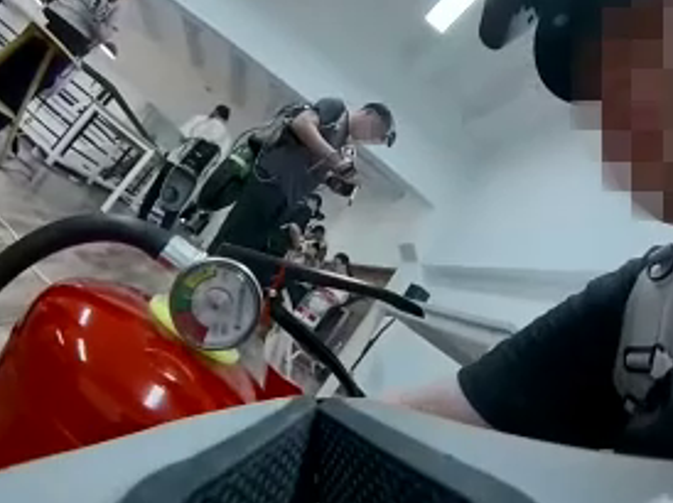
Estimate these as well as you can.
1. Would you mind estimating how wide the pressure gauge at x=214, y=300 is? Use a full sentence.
The pressure gauge at x=214, y=300 is roughly 36 mm across.
